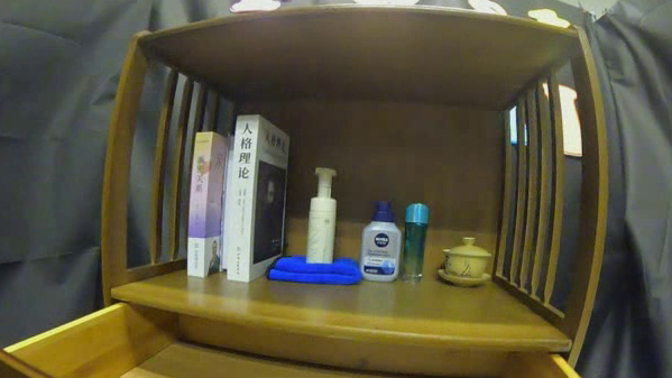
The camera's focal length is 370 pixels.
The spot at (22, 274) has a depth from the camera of 63.1 cm.
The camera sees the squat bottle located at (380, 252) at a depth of 54.3 cm.
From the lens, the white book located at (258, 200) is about 51.3 cm away.
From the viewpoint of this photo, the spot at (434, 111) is 67.6 cm away.
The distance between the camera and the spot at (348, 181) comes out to 68.3 cm.
